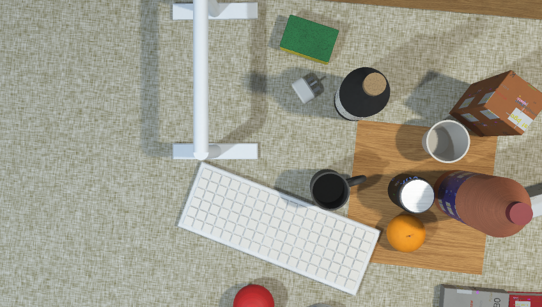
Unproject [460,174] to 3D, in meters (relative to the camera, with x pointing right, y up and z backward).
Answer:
(0.320, -0.036, -0.961)

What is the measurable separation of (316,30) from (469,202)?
0.409 m

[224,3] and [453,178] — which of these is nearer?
[453,178]

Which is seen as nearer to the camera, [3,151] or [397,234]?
[397,234]

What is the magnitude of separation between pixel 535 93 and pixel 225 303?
653 mm

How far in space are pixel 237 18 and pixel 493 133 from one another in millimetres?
501

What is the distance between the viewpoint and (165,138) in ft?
3.557

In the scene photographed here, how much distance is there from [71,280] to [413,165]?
687 mm

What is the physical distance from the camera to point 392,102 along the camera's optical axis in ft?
3.479

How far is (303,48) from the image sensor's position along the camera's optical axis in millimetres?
1027

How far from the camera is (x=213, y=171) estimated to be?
1.066 meters

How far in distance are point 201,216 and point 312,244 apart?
0.701 feet

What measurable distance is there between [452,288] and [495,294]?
78 millimetres

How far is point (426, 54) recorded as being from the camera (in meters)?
1.055

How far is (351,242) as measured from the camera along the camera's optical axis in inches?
41.39

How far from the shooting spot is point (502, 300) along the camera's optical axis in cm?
102.4

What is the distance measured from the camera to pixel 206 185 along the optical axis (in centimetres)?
106.7

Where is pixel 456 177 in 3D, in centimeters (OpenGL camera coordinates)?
(31.3, -4.1, -96.3)

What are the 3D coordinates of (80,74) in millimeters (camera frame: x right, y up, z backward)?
(-364, 151, -1091)

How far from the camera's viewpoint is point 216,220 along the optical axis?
1067mm
